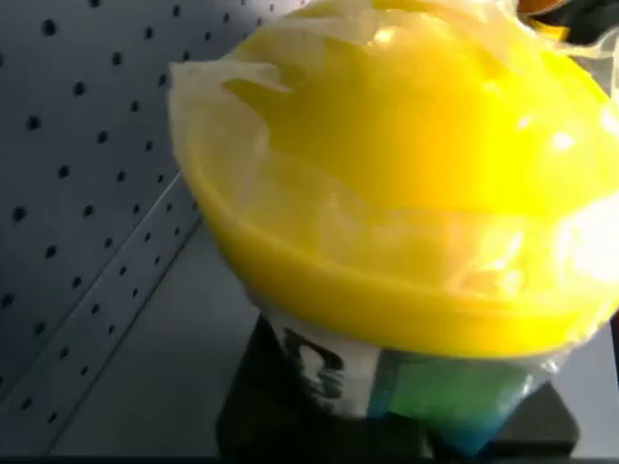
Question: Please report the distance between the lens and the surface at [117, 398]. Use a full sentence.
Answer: The surface at [117, 398] lies at roughly 228 mm from the camera.

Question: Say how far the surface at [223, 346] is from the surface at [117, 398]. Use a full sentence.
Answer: The straight-line distance between the surface at [223, 346] and the surface at [117, 398] is 59 mm.

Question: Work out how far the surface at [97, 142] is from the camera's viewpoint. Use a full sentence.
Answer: The range from the camera to the surface at [97, 142] is 199 mm.

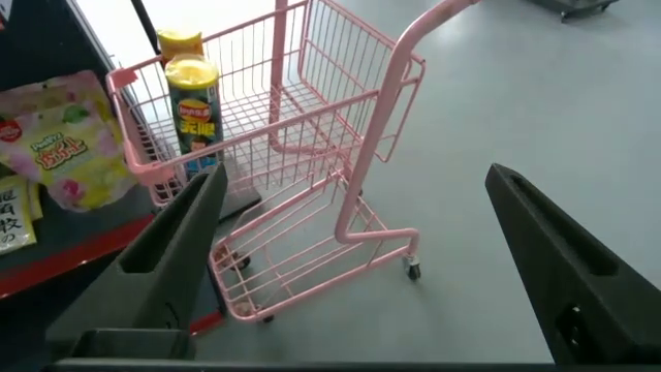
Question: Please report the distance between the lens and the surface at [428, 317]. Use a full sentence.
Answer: The surface at [428, 317] lies at roughly 1046 mm from the camera.

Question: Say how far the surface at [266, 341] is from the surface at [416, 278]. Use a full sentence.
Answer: The straight-line distance between the surface at [266, 341] and the surface at [416, 278] is 510 mm.

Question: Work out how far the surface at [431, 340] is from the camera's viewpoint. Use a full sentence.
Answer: The range from the camera to the surface at [431, 340] is 1003 mm.

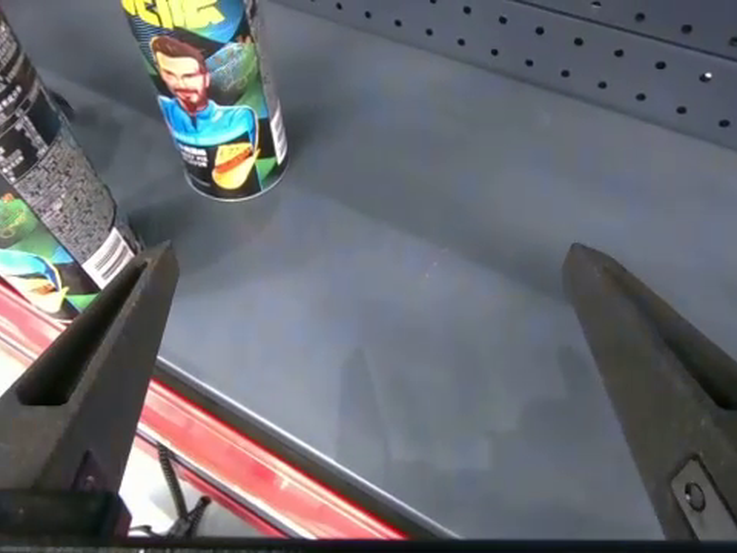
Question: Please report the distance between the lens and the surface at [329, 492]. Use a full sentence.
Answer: The surface at [329, 492] lies at roughly 203 mm from the camera.

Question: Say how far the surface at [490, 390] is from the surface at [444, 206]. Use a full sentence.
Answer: The straight-line distance between the surface at [490, 390] and the surface at [444, 206] is 107 mm.

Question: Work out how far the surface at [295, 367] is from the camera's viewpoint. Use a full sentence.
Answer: The range from the camera to the surface at [295, 367] is 228 mm.

